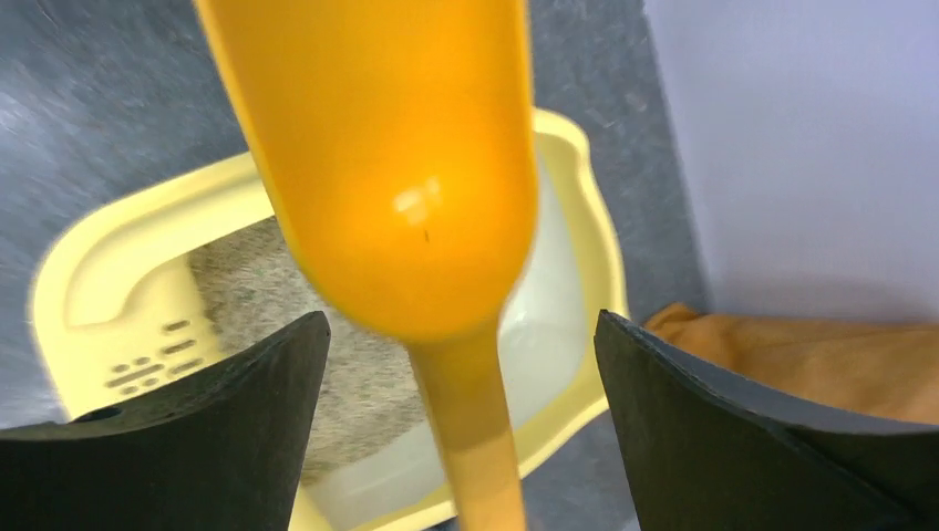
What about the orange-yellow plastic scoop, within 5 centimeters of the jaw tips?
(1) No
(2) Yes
1
